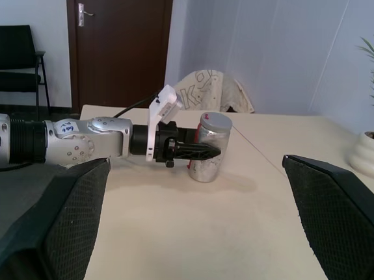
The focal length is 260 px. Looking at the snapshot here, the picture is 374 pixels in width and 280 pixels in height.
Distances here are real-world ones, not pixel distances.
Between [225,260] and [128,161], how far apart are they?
0.241m

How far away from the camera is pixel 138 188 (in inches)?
15.49

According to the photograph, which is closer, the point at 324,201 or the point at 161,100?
the point at 324,201

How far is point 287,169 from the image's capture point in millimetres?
103

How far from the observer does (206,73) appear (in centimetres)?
153.4

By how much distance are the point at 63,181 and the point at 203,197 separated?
0.344 metres

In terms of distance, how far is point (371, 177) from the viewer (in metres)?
0.546

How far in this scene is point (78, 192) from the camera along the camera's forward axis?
0.072 meters

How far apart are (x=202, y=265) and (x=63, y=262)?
25.5 centimetres

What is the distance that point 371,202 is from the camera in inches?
2.62

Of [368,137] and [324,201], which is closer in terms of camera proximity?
[324,201]

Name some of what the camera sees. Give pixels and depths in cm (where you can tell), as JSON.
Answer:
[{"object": "jar", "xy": [205, 169], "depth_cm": 42.0}, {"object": "chair", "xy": [6, 59]}]

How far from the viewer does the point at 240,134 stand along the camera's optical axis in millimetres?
660

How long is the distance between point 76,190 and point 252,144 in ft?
1.881

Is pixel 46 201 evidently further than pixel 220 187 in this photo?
No

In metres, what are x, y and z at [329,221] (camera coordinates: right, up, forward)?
(0.042, -0.024, 0.076)

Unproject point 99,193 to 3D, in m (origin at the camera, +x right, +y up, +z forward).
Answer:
(-0.031, -0.019, 0.090)

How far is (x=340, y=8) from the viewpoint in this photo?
84.6cm
